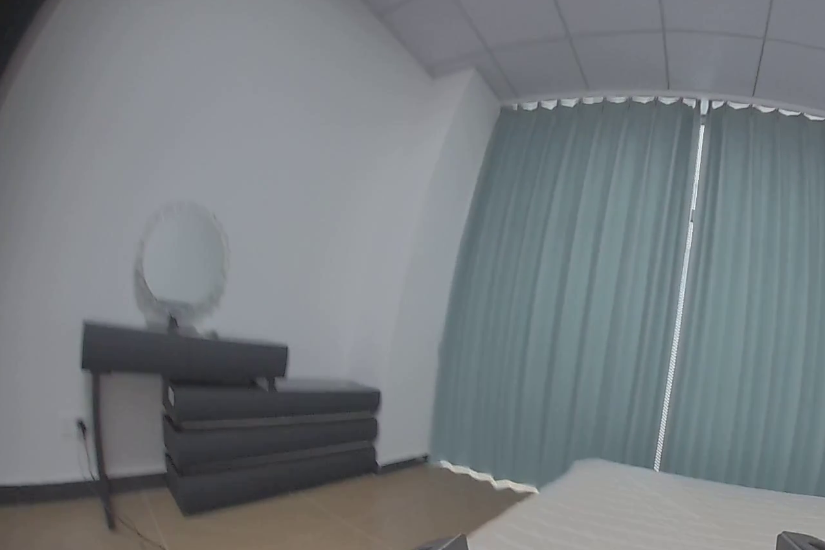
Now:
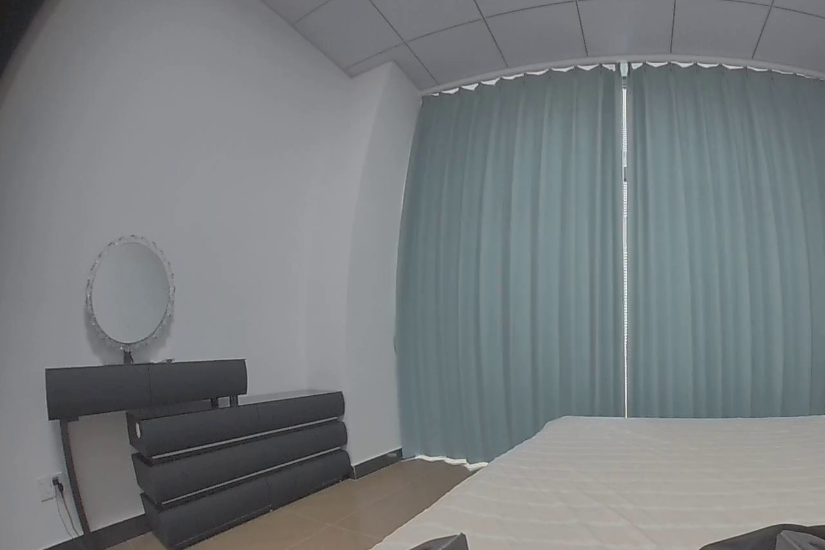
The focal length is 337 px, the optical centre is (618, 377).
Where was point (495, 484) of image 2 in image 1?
[511, 541]
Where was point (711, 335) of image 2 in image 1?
[757, 397]
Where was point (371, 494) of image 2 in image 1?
[390, 496]
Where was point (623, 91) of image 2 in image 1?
[700, 130]
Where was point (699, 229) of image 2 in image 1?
[761, 284]
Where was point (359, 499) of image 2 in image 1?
[378, 499]
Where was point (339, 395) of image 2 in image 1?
[377, 393]
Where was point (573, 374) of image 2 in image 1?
[610, 413]
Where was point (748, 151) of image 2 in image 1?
[822, 208]
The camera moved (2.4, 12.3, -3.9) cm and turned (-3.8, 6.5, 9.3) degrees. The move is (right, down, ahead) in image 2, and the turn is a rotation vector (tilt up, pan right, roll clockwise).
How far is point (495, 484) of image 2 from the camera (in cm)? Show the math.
Match in image 1: (511, 541)
Lens distortion: too large to triangulate
Depth by eye ≈ 75.9 cm
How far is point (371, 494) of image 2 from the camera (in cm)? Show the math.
Match in image 1: (390, 496)
Lens distortion: too large to triangulate
Depth by eye ≈ 154.4 cm
